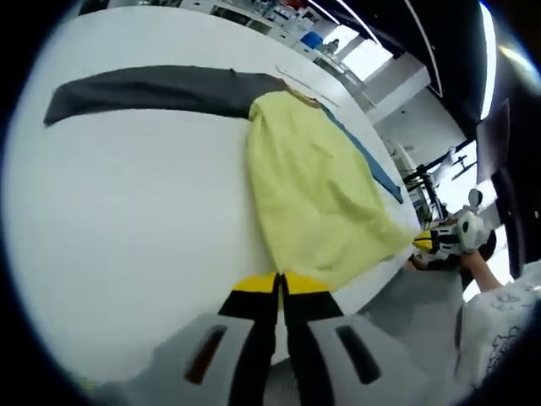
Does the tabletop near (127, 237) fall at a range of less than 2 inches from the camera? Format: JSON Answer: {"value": false}
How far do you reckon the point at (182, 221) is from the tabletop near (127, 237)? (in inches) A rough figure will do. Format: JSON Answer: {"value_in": 2}
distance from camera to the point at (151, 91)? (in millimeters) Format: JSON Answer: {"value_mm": 151}
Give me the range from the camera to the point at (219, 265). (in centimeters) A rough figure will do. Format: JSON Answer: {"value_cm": 13}
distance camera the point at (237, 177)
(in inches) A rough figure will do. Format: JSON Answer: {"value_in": 7}
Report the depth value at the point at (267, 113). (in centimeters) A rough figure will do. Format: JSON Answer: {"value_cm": 24}
